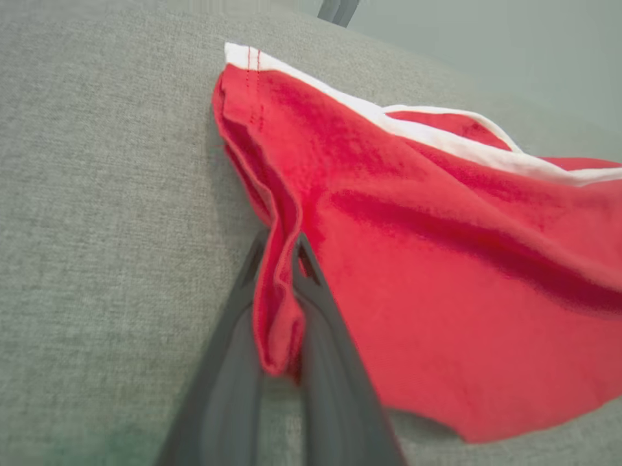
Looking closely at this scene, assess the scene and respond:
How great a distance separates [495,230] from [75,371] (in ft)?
0.554

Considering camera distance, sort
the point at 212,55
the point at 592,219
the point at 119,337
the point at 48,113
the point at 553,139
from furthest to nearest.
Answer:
the point at 553,139 → the point at 592,219 → the point at 212,55 → the point at 48,113 → the point at 119,337

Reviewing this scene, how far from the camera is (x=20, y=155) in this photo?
0.328 ft

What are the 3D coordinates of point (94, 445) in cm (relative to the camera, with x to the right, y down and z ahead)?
(-5.7, 5.7, 7.7)

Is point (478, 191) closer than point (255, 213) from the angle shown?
No

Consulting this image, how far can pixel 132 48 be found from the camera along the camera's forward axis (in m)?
0.150

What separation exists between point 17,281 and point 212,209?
6.7 centimetres

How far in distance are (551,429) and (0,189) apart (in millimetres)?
233

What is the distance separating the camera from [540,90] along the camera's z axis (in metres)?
0.786

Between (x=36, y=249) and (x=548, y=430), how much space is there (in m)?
0.208

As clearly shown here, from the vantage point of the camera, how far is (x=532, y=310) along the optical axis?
157 millimetres

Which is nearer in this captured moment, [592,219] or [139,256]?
[139,256]

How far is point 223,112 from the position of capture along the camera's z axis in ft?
0.458

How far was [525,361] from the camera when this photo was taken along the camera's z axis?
0.143m

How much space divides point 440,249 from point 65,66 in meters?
0.191

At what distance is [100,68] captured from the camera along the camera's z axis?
135 millimetres

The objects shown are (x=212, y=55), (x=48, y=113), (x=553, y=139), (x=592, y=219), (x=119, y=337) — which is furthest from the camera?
(x=553, y=139)

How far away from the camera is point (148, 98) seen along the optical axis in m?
0.137

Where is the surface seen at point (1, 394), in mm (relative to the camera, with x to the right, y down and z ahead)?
(-81, 43, 72)

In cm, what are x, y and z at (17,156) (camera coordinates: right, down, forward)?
(-10.5, -2.7, 9.9)

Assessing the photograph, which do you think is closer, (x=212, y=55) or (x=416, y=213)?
(x=416, y=213)

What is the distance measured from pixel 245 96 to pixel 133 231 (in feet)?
0.278

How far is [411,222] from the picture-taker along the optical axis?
148mm
